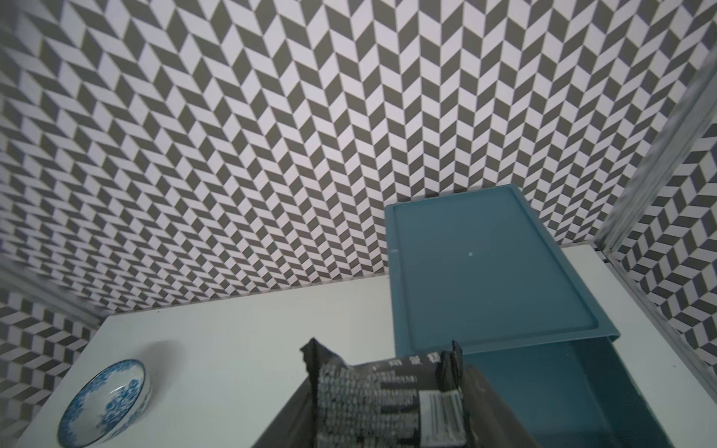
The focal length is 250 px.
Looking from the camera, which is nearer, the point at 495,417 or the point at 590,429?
the point at 495,417

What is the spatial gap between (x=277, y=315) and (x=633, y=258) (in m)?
0.730

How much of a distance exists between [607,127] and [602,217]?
20.9 cm

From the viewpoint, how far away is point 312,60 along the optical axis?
0.964 ft

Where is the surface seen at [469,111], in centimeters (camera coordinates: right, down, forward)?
(13.5, -15.5, 34.3)

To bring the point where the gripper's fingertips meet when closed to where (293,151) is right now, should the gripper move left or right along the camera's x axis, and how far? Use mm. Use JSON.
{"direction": "left", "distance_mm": 118}

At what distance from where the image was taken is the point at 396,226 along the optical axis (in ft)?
1.054

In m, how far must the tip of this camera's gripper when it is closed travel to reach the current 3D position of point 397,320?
0.153

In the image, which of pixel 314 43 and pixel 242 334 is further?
pixel 242 334

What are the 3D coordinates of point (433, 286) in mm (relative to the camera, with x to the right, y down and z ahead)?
(65, 53, 260)

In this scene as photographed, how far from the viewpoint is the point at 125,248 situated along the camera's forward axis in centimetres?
46.8

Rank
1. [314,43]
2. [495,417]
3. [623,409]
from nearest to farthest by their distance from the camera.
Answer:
[495,417]
[623,409]
[314,43]

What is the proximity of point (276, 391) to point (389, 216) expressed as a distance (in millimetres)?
346

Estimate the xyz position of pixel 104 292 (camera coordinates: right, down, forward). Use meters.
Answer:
(-0.588, 0.122, 0.550)

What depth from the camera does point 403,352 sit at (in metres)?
0.222

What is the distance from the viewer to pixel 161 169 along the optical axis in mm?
369

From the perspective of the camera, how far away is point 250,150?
360mm

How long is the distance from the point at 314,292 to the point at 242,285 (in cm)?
16.8

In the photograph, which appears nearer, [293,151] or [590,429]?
[590,429]

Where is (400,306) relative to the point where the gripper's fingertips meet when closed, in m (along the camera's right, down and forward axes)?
(0.025, 0.018, 0.155)

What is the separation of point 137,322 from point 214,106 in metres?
0.530

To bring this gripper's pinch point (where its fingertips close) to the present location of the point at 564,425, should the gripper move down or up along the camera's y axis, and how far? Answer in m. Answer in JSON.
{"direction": "down", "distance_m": 0.119}

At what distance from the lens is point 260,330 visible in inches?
19.92

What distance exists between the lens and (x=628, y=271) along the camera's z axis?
1.686 ft

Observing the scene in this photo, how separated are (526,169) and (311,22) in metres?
0.370

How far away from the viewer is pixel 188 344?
0.509m

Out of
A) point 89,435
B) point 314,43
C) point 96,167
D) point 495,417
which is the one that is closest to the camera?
point 495,417
